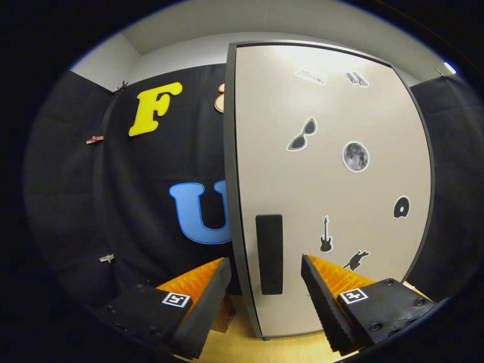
required jaw opening for the dark upright handle seen at column 269, row 253 (inches): 1.3
the dark upright handle seen at column 269, row 253 camera depth (inches): 8.2
